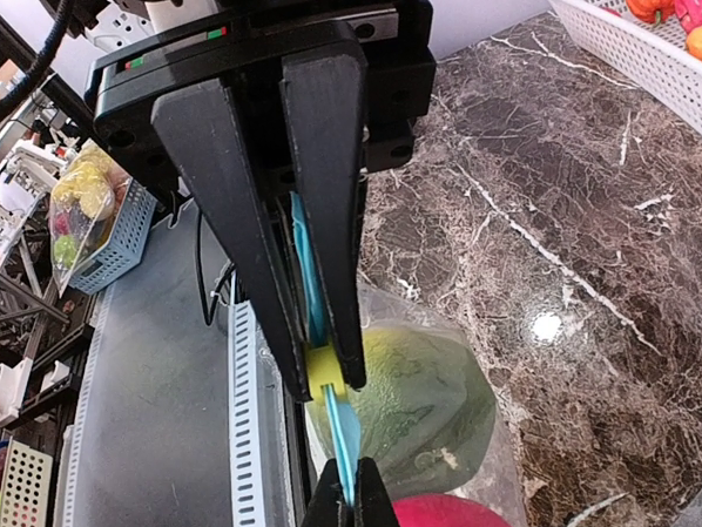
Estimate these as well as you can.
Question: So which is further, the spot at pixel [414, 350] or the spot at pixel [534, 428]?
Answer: spot at pixel [534, 428]

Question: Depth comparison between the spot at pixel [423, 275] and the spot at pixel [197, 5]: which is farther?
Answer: spot at pixel [423, 275]

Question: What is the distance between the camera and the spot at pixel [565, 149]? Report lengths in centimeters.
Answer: 35.5

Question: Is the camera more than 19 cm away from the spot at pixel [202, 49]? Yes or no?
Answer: no

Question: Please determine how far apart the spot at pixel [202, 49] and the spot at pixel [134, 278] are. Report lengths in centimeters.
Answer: 68.7

